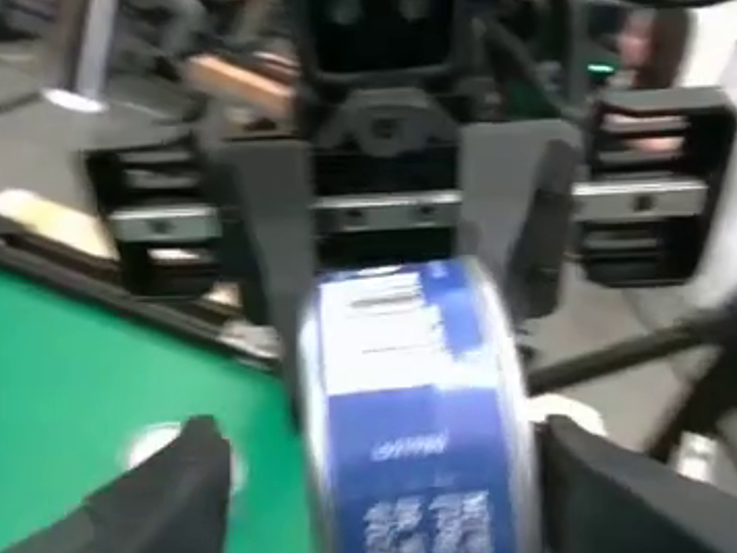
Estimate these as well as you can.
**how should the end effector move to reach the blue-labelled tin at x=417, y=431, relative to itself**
Right: 5mm, up: 5mm and back: 3mm

